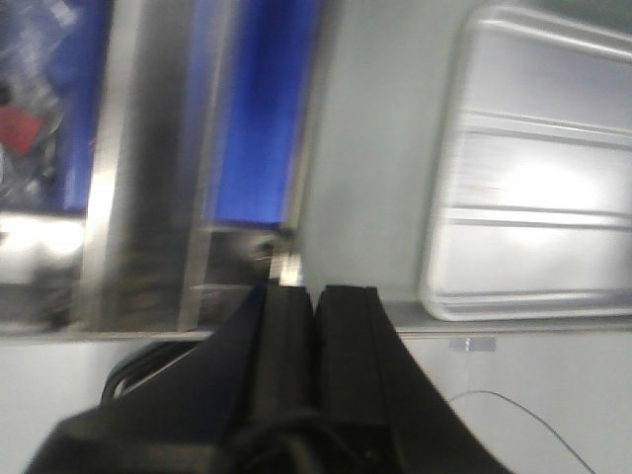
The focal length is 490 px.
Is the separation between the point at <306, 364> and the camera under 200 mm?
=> yes
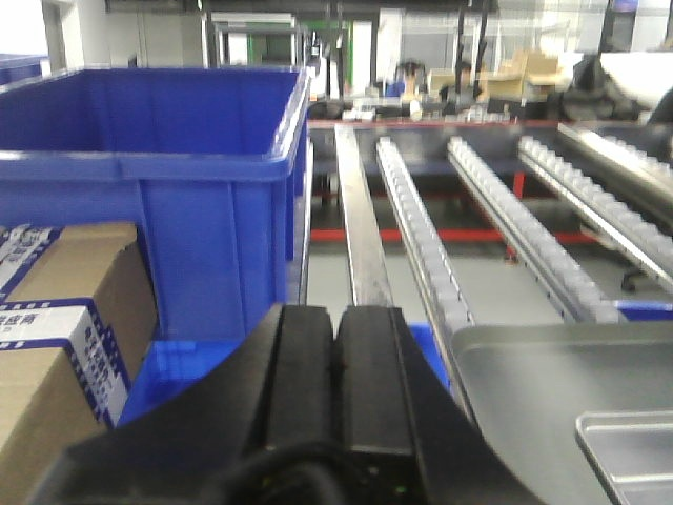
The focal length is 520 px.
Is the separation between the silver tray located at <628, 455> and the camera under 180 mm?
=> no
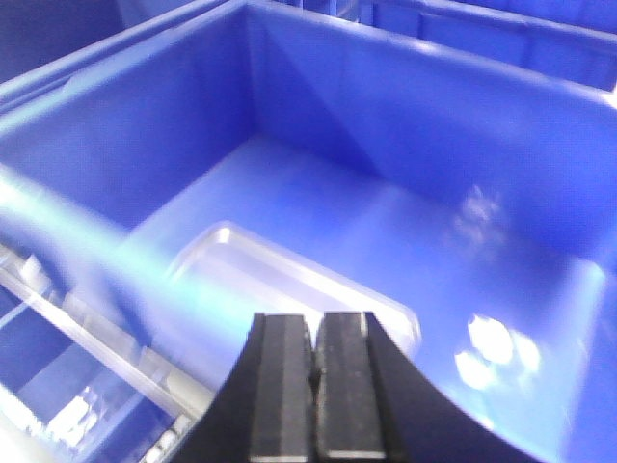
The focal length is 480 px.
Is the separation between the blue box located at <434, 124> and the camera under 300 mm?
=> no
